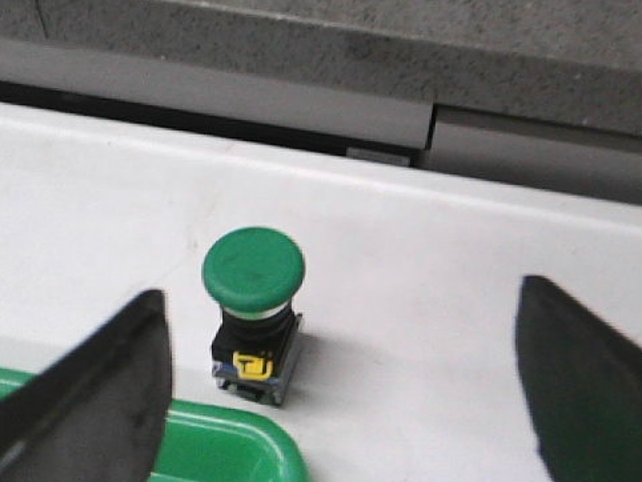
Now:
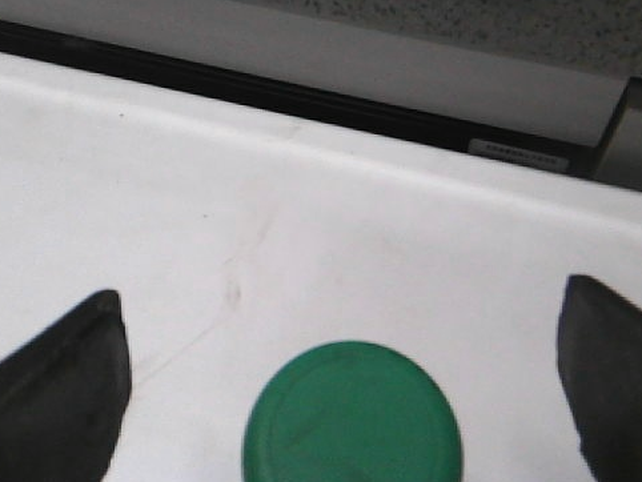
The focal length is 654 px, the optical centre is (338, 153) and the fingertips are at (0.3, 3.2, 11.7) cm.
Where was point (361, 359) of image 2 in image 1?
[257, 233]
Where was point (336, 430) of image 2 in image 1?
[245, 259]
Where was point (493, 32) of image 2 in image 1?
[343, 78]
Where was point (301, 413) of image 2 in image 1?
[228, 254]
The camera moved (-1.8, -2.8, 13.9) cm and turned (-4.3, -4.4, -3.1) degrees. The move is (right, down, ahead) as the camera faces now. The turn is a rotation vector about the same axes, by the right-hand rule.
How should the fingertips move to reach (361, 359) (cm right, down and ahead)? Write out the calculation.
Match in image 1: (257, 233)
Lens distortion: small
With the camera's turn undone = (257, 233) rotated by (4.3, 4.4, 3.1) degrees = (305, 180)
Shift in y = 180 - 359 = -179 px
Pixels from centre = 180 - 153 = 27 px
Depth = (focal length * move down - pixels from centre * move ahead) / shift = (654 * (-2.8) - 27 * 13.9) / (-179) = (-1831.2 - 375.3) / (-179) = -2206.5 / (-179) = 12.3 cm
Right of the camera = (x - centre x) * depth / focal length = (361 - 338) * 12.3 / 654 = 0.4 cm
Down from the camera = (y - centre y) * depth / focal length = (359 - 153) * 12.3 / 654 = 3.9 cm
From the fingertips = (right, down, depth) - fingertips = (0.4, 3.9, 12.3) - (0.3, 3.2, 11.7) = (0.1, 0.7, 0.6) cm
Would the fingertips close on that exact spot? yes
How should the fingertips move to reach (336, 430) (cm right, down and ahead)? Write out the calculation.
Match in image 1: (245, 259)
Lens distortion: small
With the camera's turn undone = (245, 259) rotated by (4.3, 4.4, 3.1) degrees = (292, 205)
Shift in y = 205 - 430 = -225 px
Pixels from centre = 205 - 153 = 52 px
Depth = (focal length * move down - pixels from centre * move ahead) / shift = (654 * (-2.8) - 52 * 13.9) / (-225) = (-1831.2 - 722.8) / (-225) = -2554 / (-225) = 11.4 cm
Right of the camera = (x - centre x) * depth / focal length = (336 - 338) * 11.4 / 654 = 0.0 cm
Down from the camera = (y - centre y) * depth / focal length = (430 - 153) * 11.4 / 654 = 4.8 cm
From the fingertips = (right, down, depth) - fingertips = (0.0, 4.8, 11.4) - (0.3, 3.2, 11.7) = (-0.3, 1.6, -0.3) cm
Would the fingertips close on that exact spot? maybe
